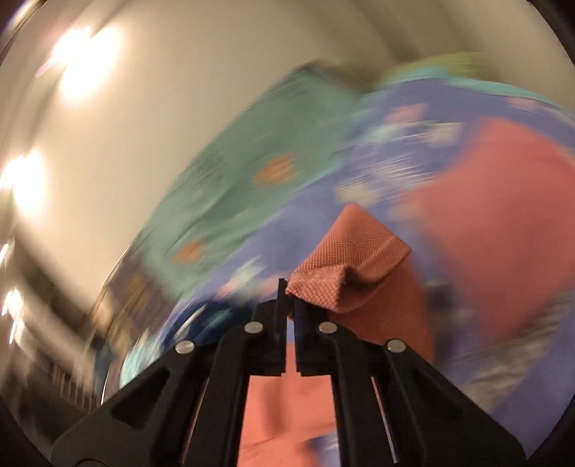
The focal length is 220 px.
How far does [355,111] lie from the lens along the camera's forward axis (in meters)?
0.826

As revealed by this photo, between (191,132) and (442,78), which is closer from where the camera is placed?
(442,78)

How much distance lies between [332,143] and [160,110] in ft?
3.188

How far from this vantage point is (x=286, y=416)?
0.192m

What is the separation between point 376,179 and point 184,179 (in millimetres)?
911

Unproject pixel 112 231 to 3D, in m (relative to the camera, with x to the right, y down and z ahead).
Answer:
(-1.129, 0.027, 1.087)

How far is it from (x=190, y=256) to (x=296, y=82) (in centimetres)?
102.3

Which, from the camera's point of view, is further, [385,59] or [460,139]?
[385,59]

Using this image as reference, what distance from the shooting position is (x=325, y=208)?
61.1 centimetres

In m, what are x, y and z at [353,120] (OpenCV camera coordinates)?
(0.280, -0.461, 0.842)

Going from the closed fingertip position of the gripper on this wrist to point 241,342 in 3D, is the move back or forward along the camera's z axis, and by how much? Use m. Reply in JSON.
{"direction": "back", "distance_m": 0.060}

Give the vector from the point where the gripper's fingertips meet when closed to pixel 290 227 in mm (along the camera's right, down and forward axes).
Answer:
(6, -35, 532)

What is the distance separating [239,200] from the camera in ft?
3.258

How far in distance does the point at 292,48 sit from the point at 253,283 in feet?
4.362

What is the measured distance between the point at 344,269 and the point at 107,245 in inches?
62.61

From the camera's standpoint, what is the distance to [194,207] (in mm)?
1011

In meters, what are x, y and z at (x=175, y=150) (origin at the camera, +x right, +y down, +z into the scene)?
(-0.624, -0.424, 1.052)

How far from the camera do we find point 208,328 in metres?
0.390

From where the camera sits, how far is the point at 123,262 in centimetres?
108.9

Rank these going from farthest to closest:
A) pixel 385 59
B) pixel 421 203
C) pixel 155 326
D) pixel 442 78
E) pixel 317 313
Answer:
pixel 155 326, pixel 385 59, pixel 442 78, pixel 421 203, pixel 317 313

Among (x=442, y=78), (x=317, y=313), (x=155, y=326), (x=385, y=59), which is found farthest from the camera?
(x=155, y=326)

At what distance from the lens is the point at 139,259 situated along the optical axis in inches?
42.52

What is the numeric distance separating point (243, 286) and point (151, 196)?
89.7 cm

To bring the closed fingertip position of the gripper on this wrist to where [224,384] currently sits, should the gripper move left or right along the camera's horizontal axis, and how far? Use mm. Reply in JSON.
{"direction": "left", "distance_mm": 19}

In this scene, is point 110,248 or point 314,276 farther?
point 110,248

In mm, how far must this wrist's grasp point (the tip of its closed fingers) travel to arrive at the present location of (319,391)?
169

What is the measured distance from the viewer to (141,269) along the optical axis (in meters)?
1.079
